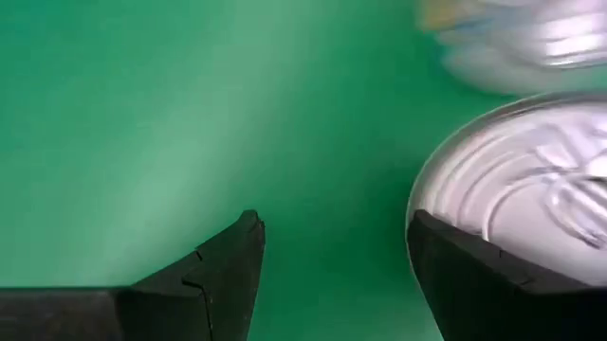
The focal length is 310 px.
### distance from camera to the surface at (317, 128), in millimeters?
125 millimetres

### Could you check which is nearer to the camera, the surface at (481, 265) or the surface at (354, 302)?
the surface at (481, 265)

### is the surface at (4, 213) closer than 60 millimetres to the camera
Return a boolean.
false

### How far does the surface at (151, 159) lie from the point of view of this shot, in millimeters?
112 millimetres

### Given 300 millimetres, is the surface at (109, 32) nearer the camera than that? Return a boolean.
true

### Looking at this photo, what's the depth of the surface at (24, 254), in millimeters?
101 millimetres

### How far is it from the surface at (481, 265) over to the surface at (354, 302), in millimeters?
62 millimetres

